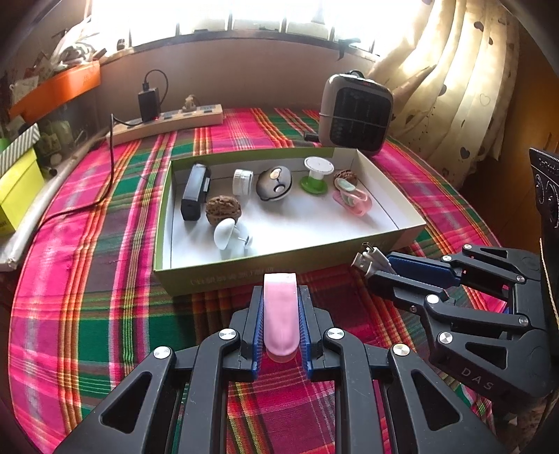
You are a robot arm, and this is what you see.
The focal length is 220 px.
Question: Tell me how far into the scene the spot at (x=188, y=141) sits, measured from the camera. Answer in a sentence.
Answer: Looking through the camera, the spot at (x=188, y=141) is about 314 mm away.

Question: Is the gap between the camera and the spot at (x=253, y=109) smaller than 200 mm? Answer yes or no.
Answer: no

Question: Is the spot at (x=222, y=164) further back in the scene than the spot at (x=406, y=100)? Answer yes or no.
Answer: no

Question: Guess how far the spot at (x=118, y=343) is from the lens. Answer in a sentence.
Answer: The distance from the camera to the spot at (x=118, y=343) is 112 mm.

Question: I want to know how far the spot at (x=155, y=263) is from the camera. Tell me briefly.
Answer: The spot at (x=155, y=263) is at a depth of 121 mm.

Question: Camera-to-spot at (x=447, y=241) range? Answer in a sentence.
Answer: The range from the camera to the spot at (x=447, y=241) is 224 mm.

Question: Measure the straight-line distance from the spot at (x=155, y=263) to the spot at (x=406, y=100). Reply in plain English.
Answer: Straight-line distance, the spot at (x=155, y=263) to the spot at (x=406, y=100): 663 mm.

